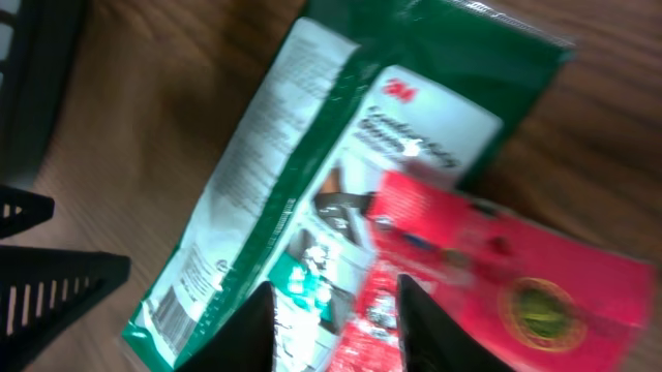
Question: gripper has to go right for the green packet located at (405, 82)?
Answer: Yes.

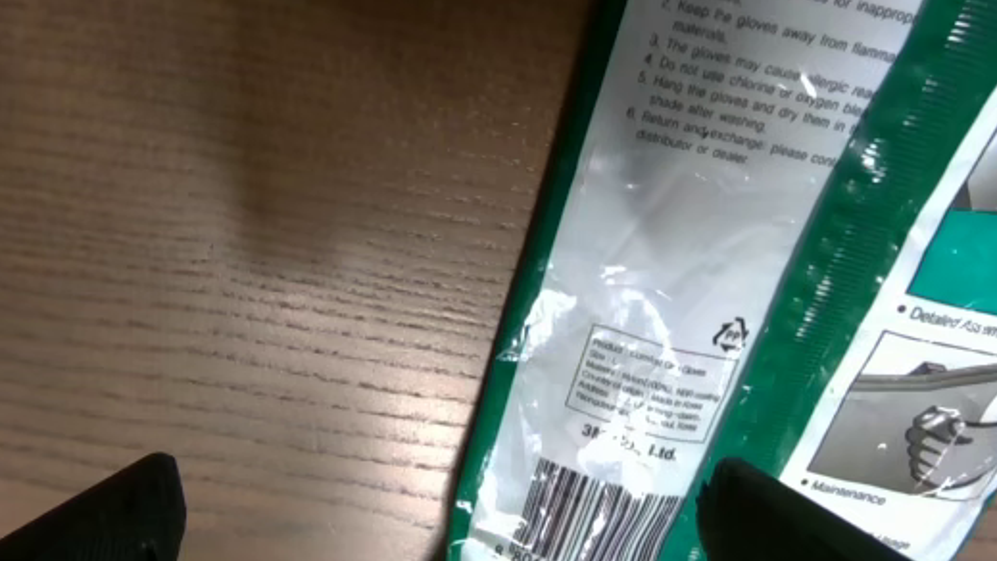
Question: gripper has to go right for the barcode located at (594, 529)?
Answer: Yes.

